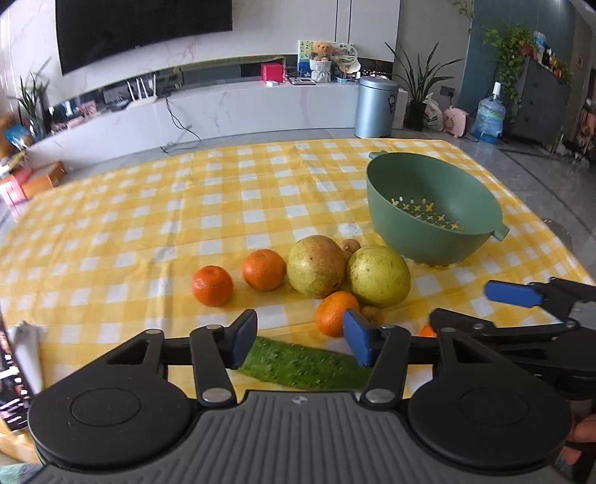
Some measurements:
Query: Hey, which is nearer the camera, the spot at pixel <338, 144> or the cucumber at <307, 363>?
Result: The cucumber at <307, 363>
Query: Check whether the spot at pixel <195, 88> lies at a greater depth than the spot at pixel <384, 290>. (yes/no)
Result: Yes
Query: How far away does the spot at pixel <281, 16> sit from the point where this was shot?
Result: About 1338 mm
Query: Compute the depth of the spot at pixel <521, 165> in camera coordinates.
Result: About 1715 mm
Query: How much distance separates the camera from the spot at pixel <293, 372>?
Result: About 206 mm
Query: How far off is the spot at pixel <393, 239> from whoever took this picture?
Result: About 323 mm
